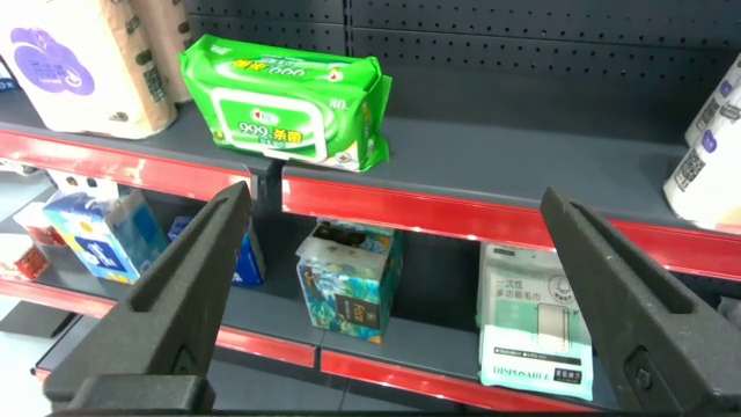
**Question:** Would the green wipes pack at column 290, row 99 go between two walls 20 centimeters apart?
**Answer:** yes

